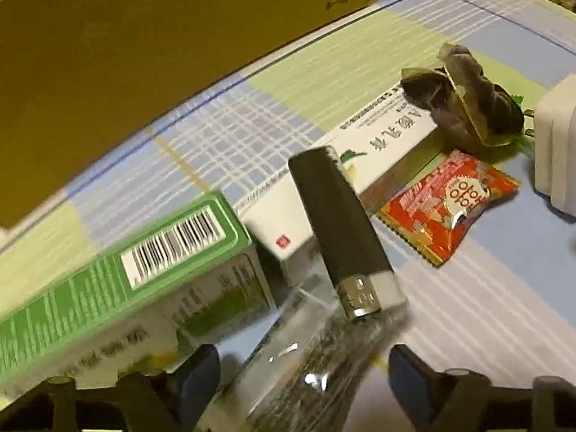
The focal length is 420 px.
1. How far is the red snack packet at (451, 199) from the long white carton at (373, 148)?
About 4.5 centimetres apart.
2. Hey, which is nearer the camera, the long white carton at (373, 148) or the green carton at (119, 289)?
Closer: the green carton
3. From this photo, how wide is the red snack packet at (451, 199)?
Somewhere near 3.3 centimetres.
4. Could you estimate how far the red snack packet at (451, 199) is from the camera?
Estimated at 18.9 centimetres.
